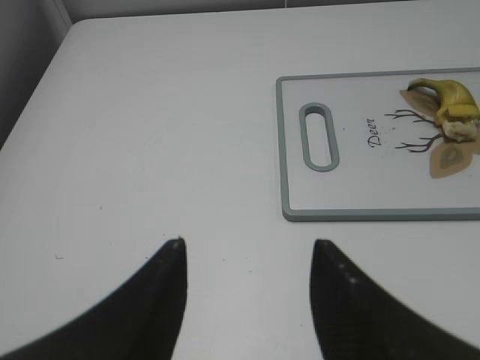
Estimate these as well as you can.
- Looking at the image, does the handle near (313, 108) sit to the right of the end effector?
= yep
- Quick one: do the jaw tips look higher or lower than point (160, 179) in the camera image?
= lower
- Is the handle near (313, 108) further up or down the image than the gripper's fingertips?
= up
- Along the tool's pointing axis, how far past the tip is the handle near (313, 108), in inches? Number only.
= 14.6
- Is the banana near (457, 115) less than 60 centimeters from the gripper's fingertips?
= yep
